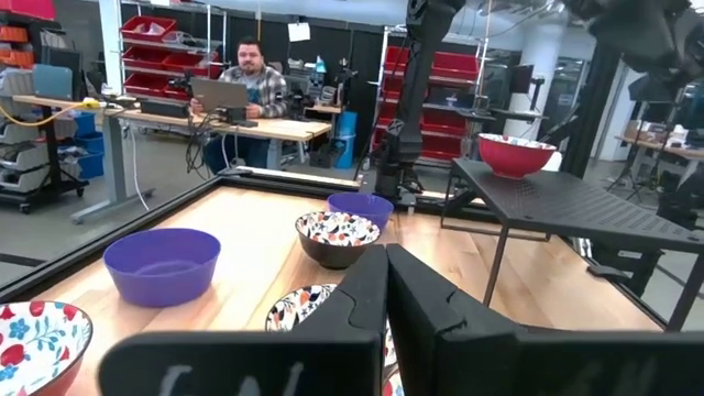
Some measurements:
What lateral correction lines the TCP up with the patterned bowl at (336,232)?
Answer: left 0.041 m
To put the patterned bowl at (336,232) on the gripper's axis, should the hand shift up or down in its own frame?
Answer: down
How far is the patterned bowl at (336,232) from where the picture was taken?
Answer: about 0.545 m
